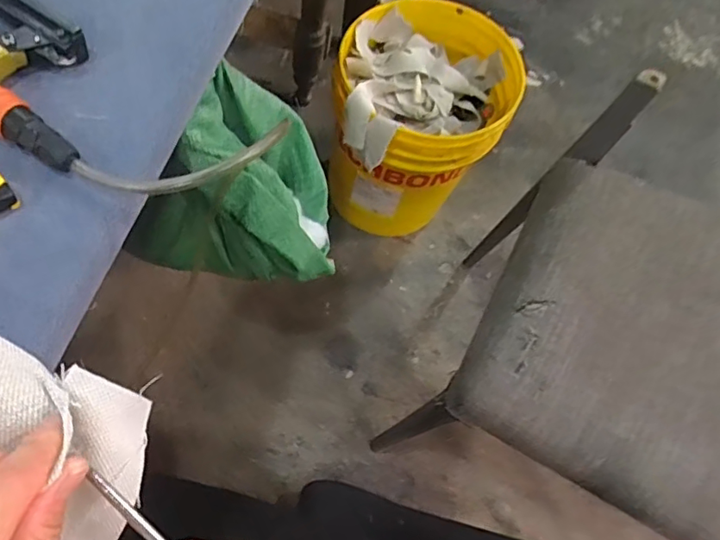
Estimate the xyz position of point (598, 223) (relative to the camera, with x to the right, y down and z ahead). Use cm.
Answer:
(30.3, -5.7, 78.2)

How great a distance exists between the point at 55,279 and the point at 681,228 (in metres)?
0.805

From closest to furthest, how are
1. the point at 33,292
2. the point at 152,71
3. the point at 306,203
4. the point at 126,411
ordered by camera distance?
the point at 126,411 → the point at 33,292 → the point at 152,71 → the point at 306,203

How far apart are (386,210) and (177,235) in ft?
2.056

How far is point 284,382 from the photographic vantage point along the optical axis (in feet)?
3.602

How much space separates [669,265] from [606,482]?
0.970 ft

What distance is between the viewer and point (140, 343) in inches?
40.83

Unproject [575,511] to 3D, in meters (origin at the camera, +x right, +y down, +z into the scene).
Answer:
(0.386, 0.445, 1.062)

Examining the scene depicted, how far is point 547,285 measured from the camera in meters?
0.732

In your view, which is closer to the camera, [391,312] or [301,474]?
[301,474]

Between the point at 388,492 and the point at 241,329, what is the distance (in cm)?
43.1

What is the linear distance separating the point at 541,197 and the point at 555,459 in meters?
0.385

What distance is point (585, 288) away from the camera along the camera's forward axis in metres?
0.737

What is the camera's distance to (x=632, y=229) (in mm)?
808

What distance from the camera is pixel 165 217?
0.608 meters

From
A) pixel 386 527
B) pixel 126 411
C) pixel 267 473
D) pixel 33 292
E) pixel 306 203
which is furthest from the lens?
pixel 267 473

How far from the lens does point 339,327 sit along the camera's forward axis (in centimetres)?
118.2

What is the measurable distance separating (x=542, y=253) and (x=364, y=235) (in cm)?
55.6

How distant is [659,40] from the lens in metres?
1.816

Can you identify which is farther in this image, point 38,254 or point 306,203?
point 306,203

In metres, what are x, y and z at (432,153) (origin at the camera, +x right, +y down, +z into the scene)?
(0.118, -0.199, 0.999)

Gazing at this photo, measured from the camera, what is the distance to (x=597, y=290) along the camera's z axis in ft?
2.429

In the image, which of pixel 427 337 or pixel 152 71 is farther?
pixel 427 337
